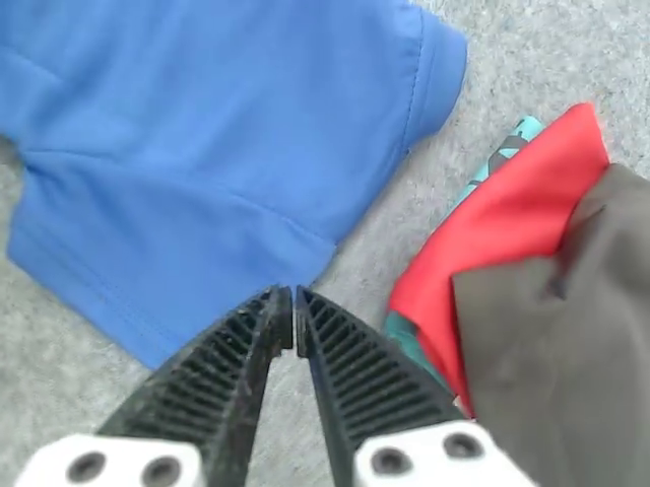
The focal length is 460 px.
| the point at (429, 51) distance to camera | 22.5 cm. |
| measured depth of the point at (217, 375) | 9.4 cm. |
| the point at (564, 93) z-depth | 26.0 cm. |
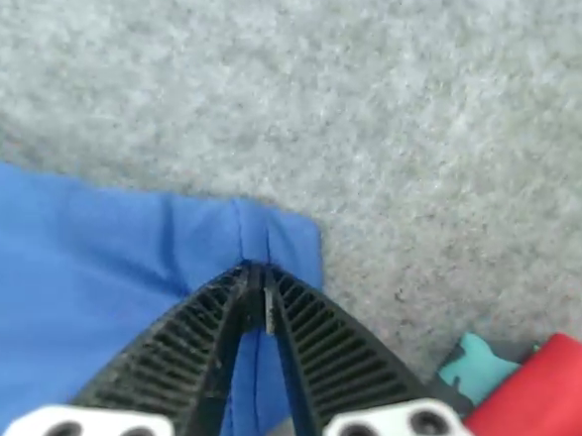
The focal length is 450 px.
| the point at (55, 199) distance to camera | 10.9 cm. |
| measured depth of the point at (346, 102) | 11.5 cm. |
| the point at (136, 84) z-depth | 11.0 cm. |
